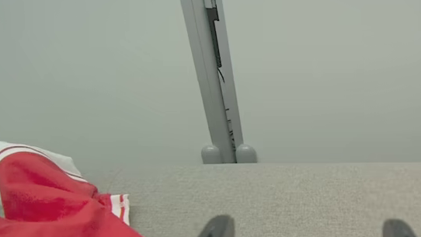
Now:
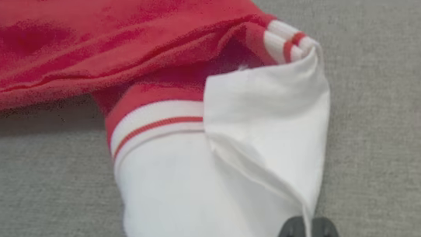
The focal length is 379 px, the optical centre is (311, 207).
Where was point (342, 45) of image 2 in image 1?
out of view
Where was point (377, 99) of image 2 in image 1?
out of view
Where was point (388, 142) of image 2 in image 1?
out of view
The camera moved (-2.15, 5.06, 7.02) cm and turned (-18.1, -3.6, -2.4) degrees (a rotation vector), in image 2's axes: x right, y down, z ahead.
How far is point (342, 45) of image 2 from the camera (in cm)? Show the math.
Same point in image 1: out of view, so can't triangulate
Depth ≈ 20.2 cm
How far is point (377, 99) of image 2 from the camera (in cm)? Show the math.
Same point in image 1: out of view, so can't triangulate
Depth ≈ 17.5 cm
